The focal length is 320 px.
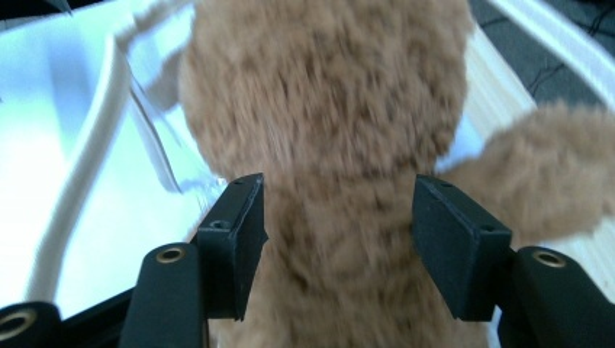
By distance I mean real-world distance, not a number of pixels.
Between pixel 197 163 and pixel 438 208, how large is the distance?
0.282m

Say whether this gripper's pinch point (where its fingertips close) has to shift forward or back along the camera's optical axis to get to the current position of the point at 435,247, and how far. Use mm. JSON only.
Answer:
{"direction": "back", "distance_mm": 26}

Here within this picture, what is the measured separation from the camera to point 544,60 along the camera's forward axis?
1156mm

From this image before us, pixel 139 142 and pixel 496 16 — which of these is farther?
pixel 496 16

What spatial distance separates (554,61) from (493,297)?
57.19 inches

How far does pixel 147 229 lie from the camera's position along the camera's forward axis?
30.4 cm

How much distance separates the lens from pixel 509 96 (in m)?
0.348

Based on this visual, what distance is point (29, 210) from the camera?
31.6 centimetres

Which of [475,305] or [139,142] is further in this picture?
[139,142]

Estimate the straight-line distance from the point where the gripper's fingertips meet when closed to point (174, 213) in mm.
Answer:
241

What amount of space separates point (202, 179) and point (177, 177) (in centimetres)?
2.6

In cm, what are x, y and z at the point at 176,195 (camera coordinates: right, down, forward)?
(-13.1, 2.1, 31.4)

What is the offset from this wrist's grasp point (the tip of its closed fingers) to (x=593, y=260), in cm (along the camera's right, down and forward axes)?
(25.8, 7.4, 17.9)

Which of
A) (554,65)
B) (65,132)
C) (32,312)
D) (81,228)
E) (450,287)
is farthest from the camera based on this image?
(554,65)

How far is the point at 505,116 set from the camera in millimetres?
337

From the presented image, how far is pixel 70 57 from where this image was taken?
0.375 meters

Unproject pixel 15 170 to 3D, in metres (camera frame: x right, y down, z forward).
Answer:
(-0.309, -0.004, 0.331)

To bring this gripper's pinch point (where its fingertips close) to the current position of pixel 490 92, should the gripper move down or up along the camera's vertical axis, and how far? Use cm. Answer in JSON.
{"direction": "up", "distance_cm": 9.7}

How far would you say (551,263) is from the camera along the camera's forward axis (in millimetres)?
64

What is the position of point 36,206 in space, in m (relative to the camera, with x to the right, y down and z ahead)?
(-0.274, 0.033, 0.317)

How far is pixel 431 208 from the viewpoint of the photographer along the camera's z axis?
8.8cm

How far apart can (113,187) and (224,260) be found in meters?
0.307

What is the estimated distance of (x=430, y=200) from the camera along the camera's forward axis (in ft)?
0.292

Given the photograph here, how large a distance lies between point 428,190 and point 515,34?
1.448 meters

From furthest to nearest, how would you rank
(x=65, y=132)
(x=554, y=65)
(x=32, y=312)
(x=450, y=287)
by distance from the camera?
(x=554, y=65) → (x=65, y=132) → (x=450, y=287) → (x=32, y=312)

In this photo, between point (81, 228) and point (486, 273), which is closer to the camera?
point (486, 273)
